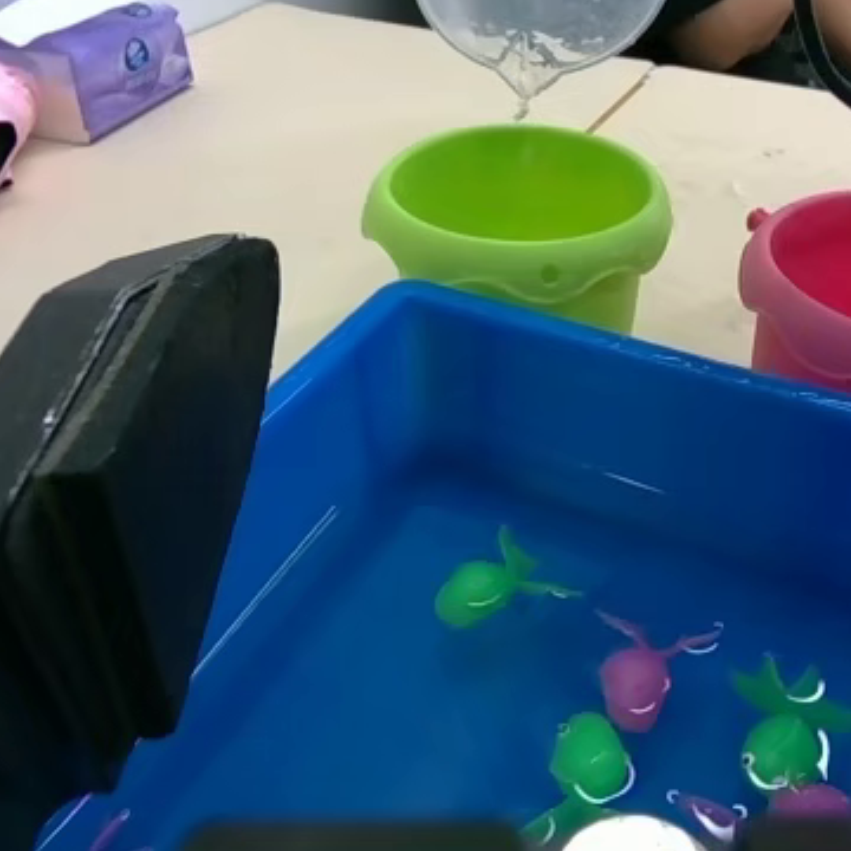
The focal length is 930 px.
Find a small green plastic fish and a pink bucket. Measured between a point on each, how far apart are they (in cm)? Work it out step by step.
Small green plastic fish: at (594, 767), depth ≈ 22.4 cm
Pink bucket: at (809, 315), depth ≈ 27.8 cm
Difference in the image plane ≈ 12.9 cm
Depth difference = 27.8 - 22.4 = 5.4 cm
Straight-line distance = √(difference in the image plane² + depth difference²) = √(12.9² + 5.4²) = 14.0 cm
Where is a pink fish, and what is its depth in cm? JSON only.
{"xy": [634, 672], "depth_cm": 24.5}
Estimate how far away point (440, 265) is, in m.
0.307
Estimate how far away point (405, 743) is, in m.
0.239
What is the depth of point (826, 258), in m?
0.345
